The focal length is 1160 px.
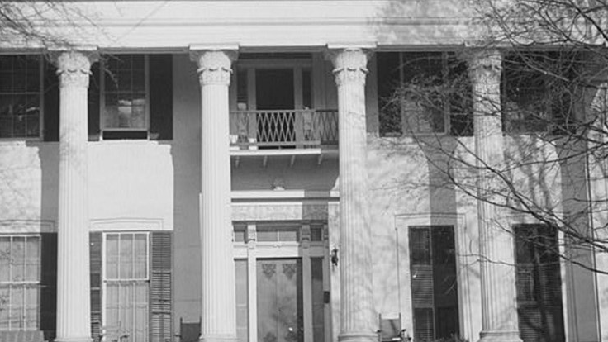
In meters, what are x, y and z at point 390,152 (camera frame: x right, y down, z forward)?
(1.83, -0.39, 24.66)

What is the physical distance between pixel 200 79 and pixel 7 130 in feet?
14.7

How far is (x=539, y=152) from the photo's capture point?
2369cm

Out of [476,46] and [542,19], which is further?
[476,46]

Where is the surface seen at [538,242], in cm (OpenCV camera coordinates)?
(457, 140, 2276)

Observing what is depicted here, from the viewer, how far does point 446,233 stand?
2435cm

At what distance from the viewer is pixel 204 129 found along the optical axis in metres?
22.3

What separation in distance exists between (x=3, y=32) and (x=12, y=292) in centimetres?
528

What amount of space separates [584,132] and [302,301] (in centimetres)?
964

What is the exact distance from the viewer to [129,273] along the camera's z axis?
77.3 feet

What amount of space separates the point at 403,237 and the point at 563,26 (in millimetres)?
6457

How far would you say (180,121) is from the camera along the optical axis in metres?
24.4

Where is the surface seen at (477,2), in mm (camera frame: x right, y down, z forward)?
(3416, -3319, 23154)

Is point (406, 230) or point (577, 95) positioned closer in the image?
point (577, 95)

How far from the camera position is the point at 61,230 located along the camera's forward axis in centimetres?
2191

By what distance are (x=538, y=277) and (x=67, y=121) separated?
1008 cm

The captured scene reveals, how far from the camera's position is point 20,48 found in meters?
22.4

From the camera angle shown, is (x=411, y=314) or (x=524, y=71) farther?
(x=411, y=314)

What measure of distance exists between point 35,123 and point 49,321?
4222 millimetres

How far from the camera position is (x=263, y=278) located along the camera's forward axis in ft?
79.3

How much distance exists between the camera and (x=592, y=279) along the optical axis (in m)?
24.0
